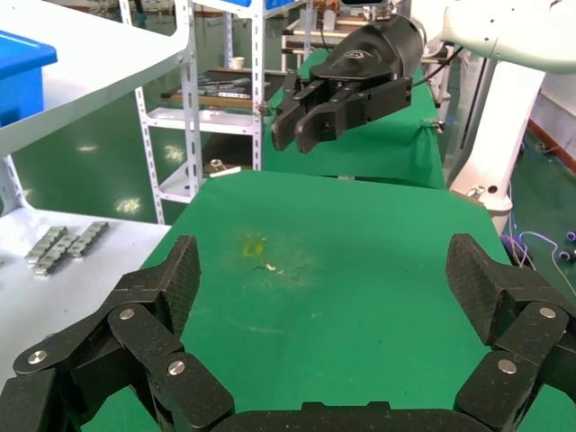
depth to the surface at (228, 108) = 152.1 centimetres
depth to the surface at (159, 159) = 250.4 centimetres
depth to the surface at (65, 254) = 76.4 centimetres
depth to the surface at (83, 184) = 229.7 centimetres
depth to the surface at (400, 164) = 130.4 centimetres
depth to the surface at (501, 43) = 49.1 centimetres
